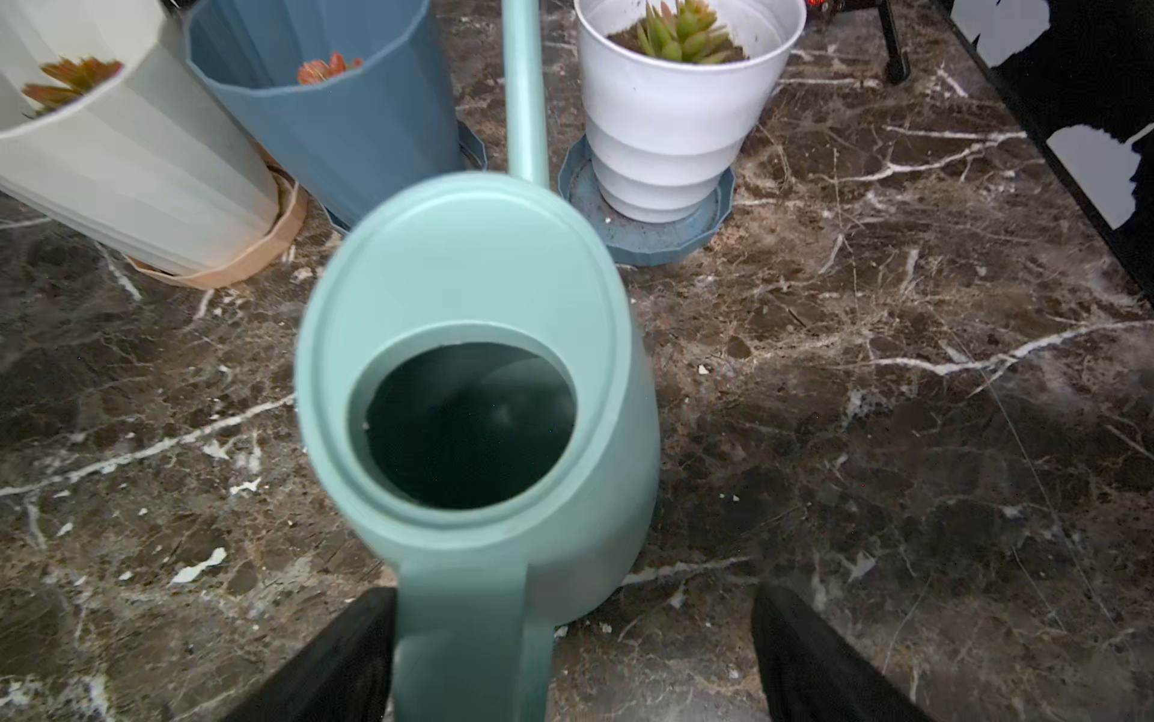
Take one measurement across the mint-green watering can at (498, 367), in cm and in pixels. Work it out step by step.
Actual size ~ 7.8 cm
Endpoints: (301, 428), (634, 326)
Size in the image = sqrt((634 - 301)**2 + (428 - 326)**2) = 348 px
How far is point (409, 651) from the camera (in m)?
0.086
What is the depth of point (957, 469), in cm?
24.4
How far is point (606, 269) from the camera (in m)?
0.098
